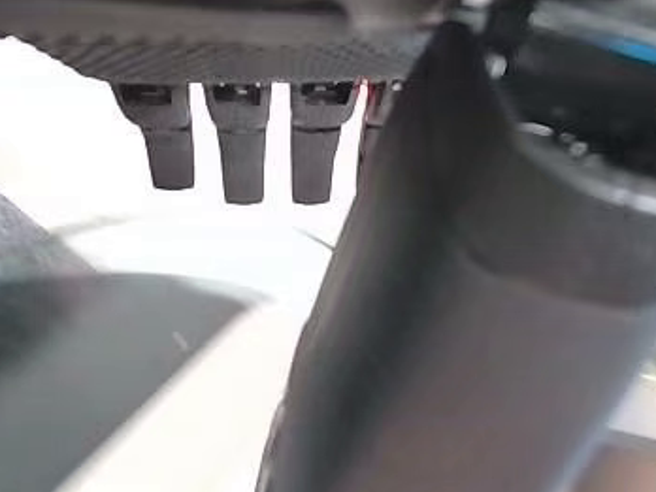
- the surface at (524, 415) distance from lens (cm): 6.9
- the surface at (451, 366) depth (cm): 6.5
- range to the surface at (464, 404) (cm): 6.8
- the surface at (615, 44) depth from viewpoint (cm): 5.5
